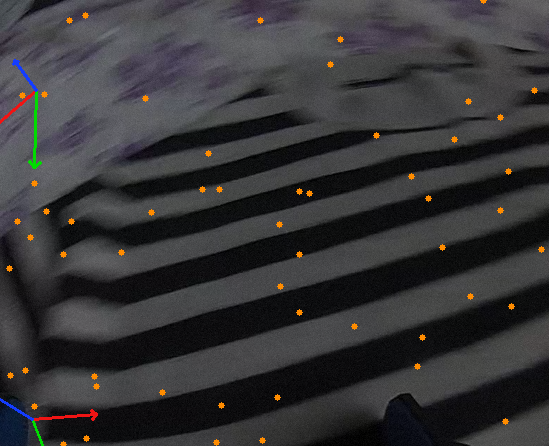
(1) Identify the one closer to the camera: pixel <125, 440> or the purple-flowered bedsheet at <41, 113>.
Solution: pixel <125, 440>
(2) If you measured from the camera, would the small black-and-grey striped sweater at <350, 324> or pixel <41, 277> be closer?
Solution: the small black-and-grey striped sweater at <350, 324>
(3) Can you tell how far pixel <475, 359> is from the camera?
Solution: 5.0 in
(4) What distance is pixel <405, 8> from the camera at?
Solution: 11.3 in
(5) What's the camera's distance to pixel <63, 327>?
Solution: 5.8 in
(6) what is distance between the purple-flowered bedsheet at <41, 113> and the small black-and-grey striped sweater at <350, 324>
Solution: 10.9 in
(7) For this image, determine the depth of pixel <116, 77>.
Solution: 11.7 in
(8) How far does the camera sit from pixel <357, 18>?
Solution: 11.4 in
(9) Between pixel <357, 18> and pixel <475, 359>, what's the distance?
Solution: 10.0 in
